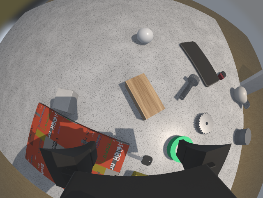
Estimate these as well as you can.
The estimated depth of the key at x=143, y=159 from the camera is 18.3 centimetres.
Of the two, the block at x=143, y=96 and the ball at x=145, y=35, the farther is the ball.
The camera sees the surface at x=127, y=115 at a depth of 20.8 centimetres.
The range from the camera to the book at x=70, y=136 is 17.2 centimetres.
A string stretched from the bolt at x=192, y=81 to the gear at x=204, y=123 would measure 9.8 centimetres.
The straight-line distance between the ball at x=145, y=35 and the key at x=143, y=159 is 26.9 centimetres.
